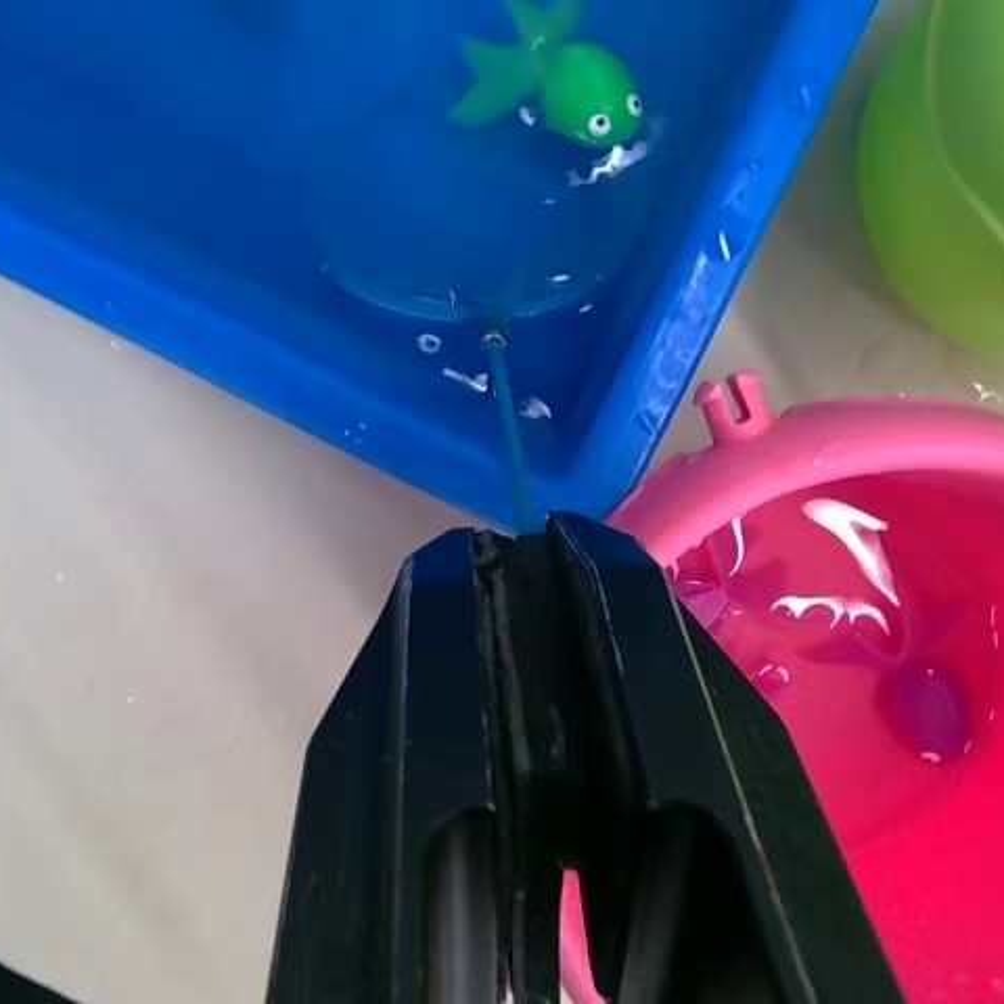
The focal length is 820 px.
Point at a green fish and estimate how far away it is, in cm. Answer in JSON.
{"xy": [572, 90], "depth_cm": 16.2}
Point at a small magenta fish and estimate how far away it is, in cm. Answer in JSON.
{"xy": [923, 712], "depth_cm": 17.3}
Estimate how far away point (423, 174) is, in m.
0.168
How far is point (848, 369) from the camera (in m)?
0.177
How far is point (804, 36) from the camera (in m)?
0.123
